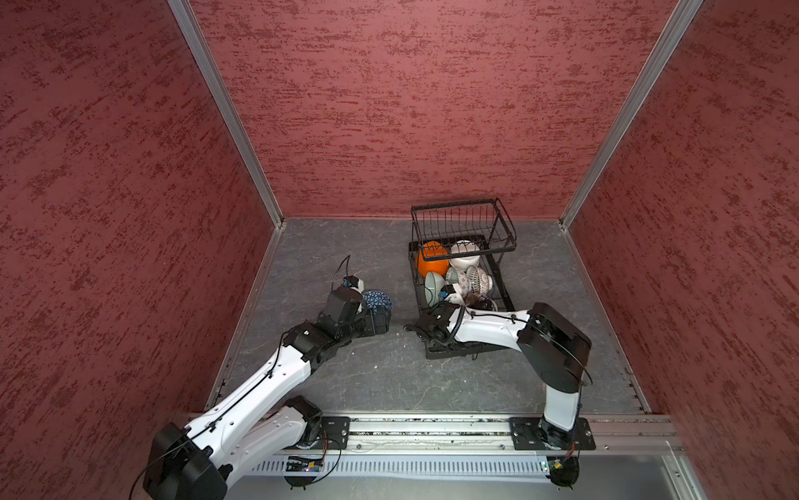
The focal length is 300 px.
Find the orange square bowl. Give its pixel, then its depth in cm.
(441, 268), 101.2 cm
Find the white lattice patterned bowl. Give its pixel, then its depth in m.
(479, 283), 0.922 m
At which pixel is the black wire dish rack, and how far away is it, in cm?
(441, 233), 92.7 cm
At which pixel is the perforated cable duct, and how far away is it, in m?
(531, 465), 0.718 m
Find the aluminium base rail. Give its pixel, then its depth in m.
(368, 433), 0.764 m
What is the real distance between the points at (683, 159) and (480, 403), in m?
0.80
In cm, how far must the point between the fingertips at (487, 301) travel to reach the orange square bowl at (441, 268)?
21.2
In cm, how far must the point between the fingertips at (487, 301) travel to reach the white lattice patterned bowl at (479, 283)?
8.1
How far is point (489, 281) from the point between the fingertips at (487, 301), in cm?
11.0
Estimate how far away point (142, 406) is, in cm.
63.7
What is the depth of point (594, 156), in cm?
105.1
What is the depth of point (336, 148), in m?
1.02
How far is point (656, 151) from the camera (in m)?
0.83
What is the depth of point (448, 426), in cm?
76.9
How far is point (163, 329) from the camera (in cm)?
68.7
